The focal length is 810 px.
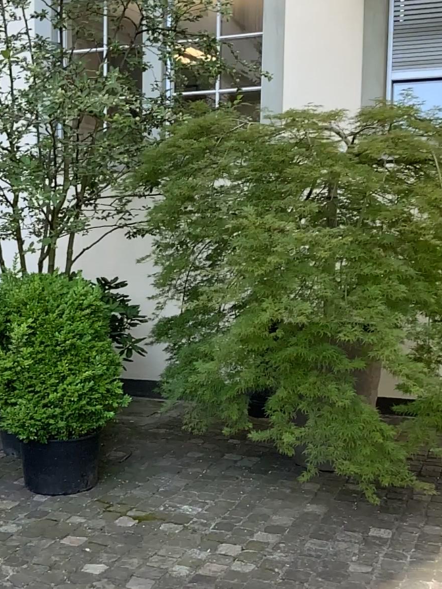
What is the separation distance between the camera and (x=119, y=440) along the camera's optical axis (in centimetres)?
471

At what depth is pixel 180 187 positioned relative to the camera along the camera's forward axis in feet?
12.5

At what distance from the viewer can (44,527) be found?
133 inches

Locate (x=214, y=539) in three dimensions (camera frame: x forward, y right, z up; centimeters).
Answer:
(330, -3, -101)

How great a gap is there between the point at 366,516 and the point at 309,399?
581 mm

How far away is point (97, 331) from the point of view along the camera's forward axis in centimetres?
395

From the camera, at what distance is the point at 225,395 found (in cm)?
400

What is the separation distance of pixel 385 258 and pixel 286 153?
65 centimetres

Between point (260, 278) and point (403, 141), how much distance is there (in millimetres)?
897

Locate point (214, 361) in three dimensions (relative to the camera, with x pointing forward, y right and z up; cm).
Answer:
(390, -3, -32)

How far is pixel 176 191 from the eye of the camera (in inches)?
150

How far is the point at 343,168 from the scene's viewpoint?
3577 millimetres

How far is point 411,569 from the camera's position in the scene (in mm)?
3006

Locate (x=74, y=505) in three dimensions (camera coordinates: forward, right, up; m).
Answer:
(3.68, -0.68, -0.98)

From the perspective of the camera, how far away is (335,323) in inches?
141
